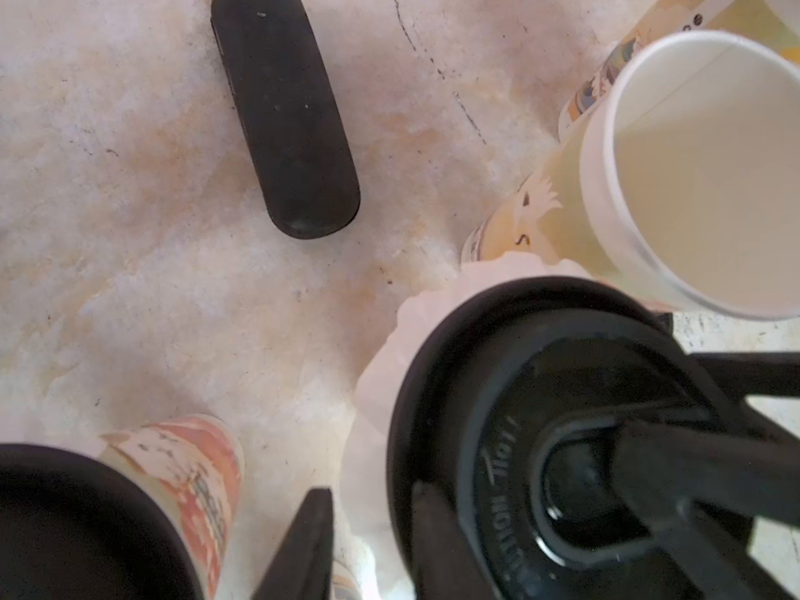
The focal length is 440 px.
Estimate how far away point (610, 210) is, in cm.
13.0
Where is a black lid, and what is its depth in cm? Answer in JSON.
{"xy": [549, 432], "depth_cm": 9.4}
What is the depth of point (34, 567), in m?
0.078
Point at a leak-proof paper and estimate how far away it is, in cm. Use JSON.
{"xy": [382, 364], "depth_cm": 11.8}
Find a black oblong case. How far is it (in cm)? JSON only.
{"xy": [283, 106], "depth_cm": 26.2}
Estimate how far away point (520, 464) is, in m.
0.093
